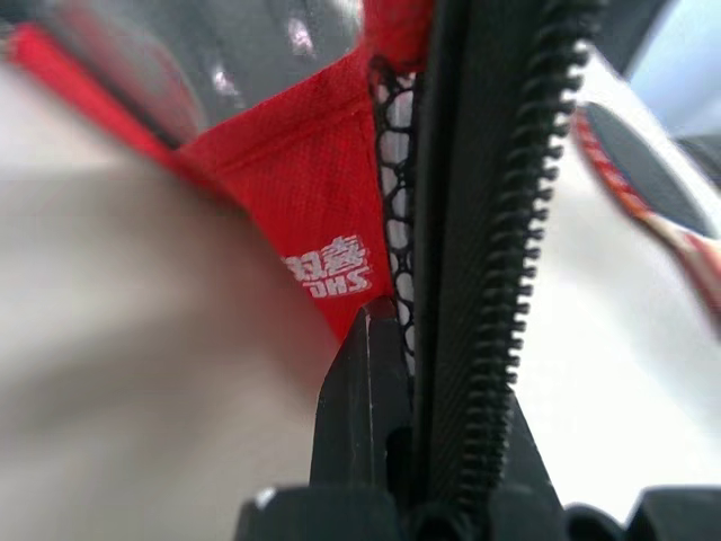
* **the surface at 386,393 to the surface at 316,467 straight line (cm):** 1.4
* **the surface at 542,488 depth estimate (cm):** 6.0
* **distance camera to the surface at 509,147 (cm):** 4.7
* **the surface at 386,393 depth estimate (cm):** 6.5
* **farther from camera (the surface at 316,467 vs the surface at 329,126):** surface at 329,126
